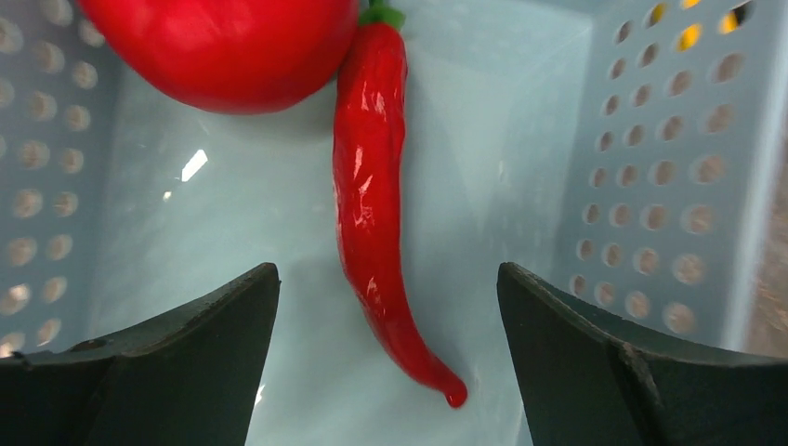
### How far must you still advance to be level with the red tomato @ (236,56)?
A: 0.04 metres B: 0.02 metres
B

### Lateral offset, tool tip to the red tomato @ (236,56)?
A: right 0.04 metres B: left 0.04 metres
B

### How far ahead, along the approach direction, is the red chili @ (373,72) from the gripper fingers?
A: 0.08 metres B: 0.03 metres C: 0.13 metres D: 0.05 metres
D

